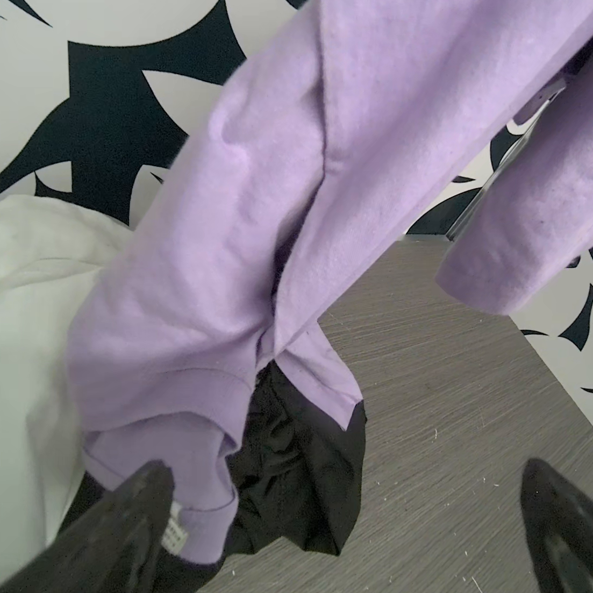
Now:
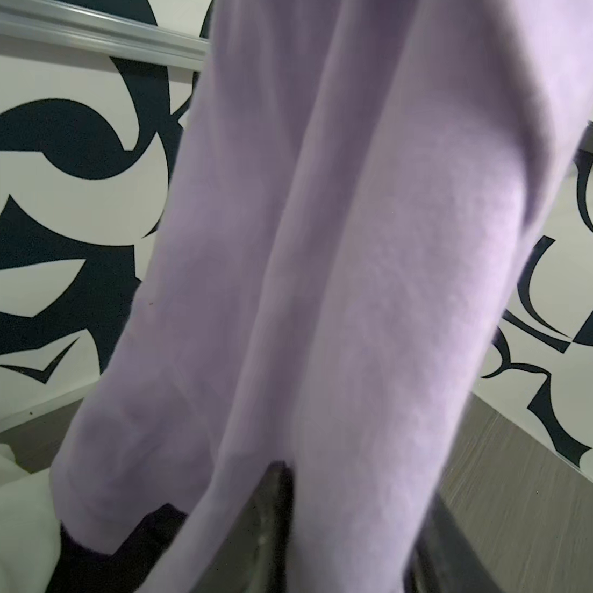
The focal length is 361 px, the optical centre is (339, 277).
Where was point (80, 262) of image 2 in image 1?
hidden
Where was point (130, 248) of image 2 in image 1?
hidden
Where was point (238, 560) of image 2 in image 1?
on the gripper
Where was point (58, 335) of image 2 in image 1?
hidden
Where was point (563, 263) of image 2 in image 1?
out of view
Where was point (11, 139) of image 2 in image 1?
out of view
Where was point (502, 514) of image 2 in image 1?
hidden
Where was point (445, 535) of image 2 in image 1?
on the gripper
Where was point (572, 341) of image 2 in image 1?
out of view
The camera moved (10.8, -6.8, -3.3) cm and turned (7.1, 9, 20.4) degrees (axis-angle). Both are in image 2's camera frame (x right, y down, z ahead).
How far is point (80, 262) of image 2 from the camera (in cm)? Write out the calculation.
Same point in image 1: hidden, so can't triangulate
Depth ≈ 46.2 cm
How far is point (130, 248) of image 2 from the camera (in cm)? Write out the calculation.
Same point in image 1: hidden, so can't triangulate
Depth ≈ 50.0 cm
